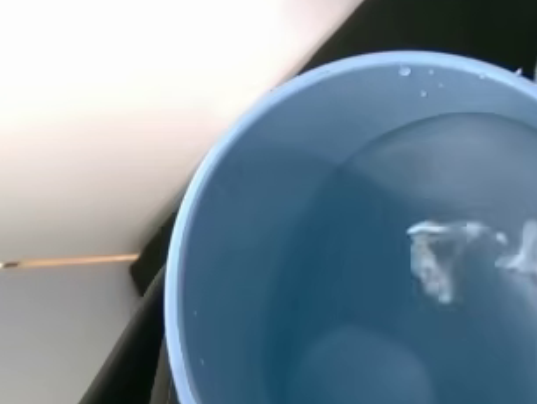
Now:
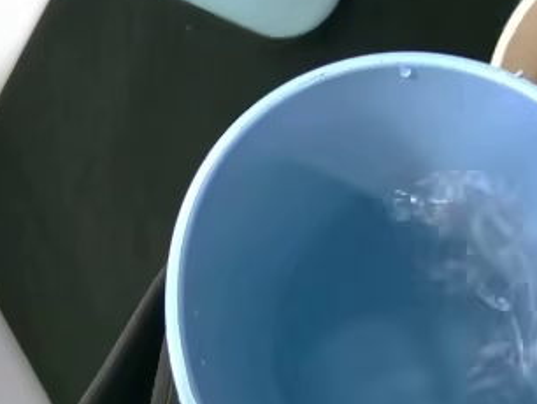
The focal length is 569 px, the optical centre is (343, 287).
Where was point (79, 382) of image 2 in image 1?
out of view
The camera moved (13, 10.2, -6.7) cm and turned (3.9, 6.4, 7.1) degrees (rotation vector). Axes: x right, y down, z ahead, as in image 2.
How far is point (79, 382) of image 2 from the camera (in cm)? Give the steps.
Match in image 1: out of view, so can't triangulate
Depth ~ 40.7 cm
